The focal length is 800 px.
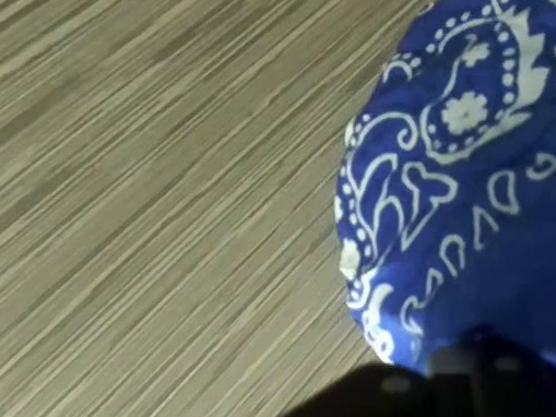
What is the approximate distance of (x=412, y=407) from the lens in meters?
0.115

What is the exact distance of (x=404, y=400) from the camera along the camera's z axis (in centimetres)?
11.5

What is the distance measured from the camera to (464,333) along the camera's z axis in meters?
0.135

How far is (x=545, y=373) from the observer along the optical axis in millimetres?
120
